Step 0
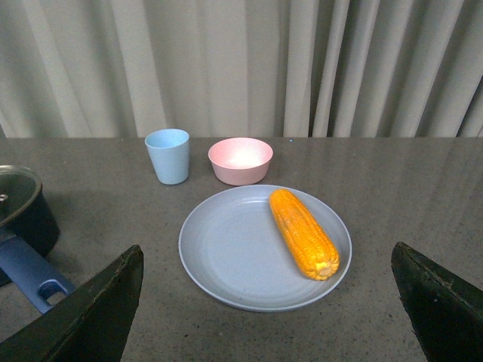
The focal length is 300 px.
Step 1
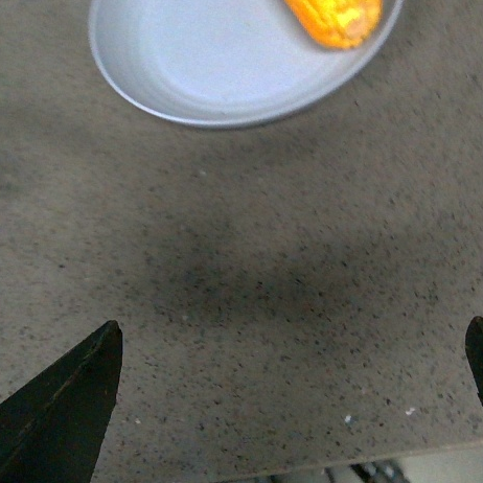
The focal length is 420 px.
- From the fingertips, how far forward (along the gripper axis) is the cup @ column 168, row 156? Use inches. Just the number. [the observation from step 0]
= 15
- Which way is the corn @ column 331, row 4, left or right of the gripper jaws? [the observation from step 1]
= right
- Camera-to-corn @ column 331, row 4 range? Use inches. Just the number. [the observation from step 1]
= 10
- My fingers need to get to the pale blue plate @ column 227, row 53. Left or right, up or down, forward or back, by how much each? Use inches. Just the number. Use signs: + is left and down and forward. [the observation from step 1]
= [+1, -1, +10]
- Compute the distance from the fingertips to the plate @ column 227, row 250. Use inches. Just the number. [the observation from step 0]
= 12
